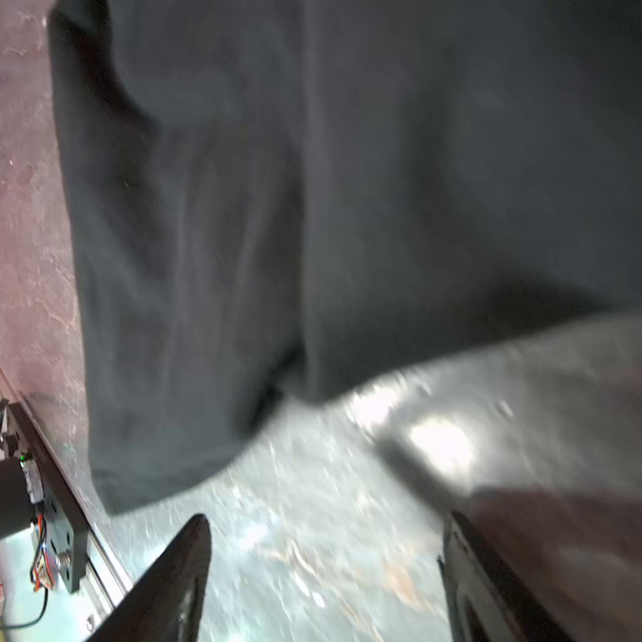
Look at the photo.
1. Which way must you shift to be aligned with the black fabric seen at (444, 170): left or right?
right
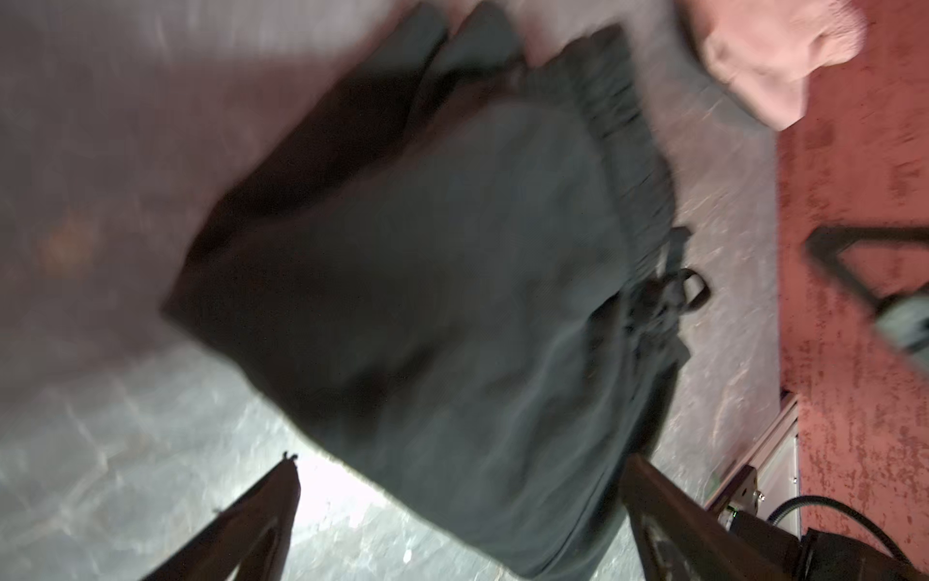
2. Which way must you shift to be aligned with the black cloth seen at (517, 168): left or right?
right
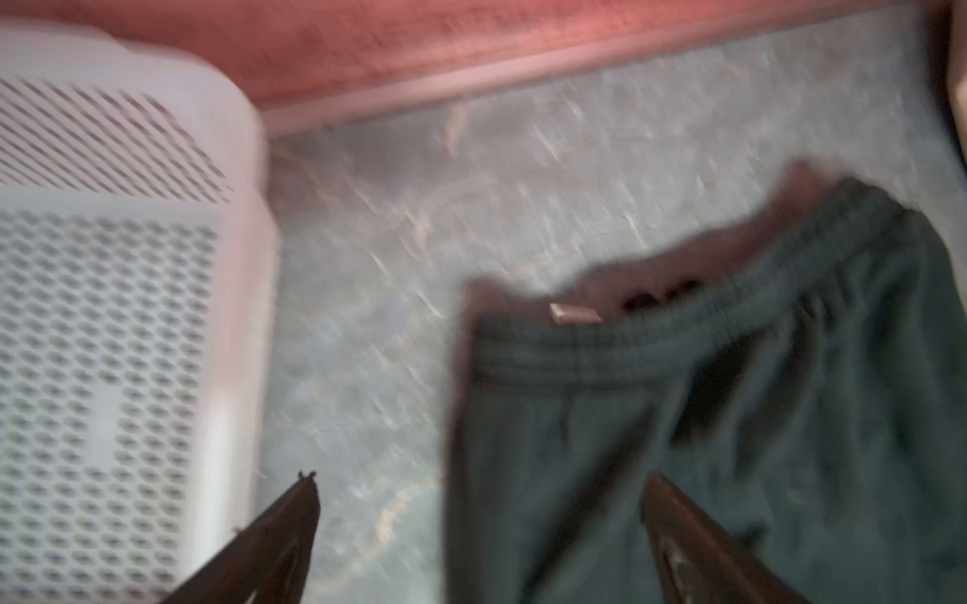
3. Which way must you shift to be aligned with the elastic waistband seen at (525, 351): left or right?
right
